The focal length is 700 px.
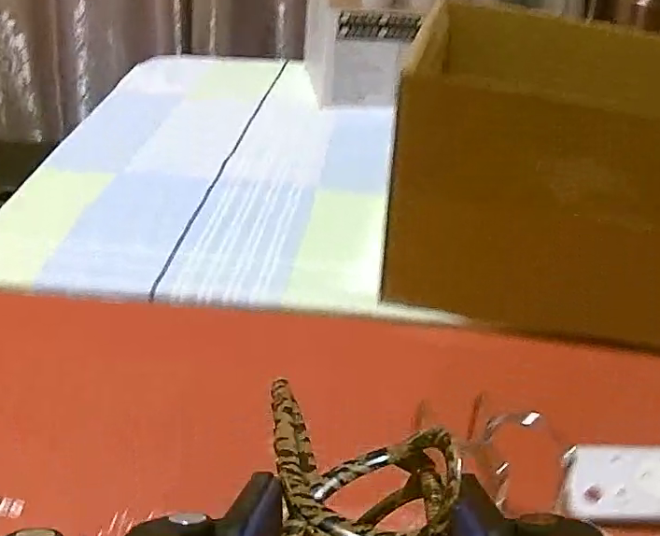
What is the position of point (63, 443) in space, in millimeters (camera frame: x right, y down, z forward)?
(-115, 73, 276)

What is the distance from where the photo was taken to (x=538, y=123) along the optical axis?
29.8 centimetres

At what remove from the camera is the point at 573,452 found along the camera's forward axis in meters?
0.273

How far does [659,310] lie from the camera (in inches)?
13.09

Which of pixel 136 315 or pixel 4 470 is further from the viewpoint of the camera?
pixel 136 315

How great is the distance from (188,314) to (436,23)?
238mm

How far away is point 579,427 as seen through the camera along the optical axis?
299 millimetres

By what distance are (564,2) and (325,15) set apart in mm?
228

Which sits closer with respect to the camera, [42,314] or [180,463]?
[180,463]

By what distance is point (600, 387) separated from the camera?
32.5 cm

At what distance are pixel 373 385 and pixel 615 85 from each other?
31.2 cm

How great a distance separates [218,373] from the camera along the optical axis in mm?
322

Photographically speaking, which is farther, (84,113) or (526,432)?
(84,113)

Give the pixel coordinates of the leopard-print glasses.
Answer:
(363,502)

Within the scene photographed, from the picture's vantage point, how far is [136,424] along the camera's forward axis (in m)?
0.289

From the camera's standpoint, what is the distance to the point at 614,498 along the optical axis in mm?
249

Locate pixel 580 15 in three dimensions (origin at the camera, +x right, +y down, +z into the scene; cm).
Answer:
(24.2, -25.3, 62.4)

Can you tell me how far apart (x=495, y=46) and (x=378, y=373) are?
28.0 centimetres
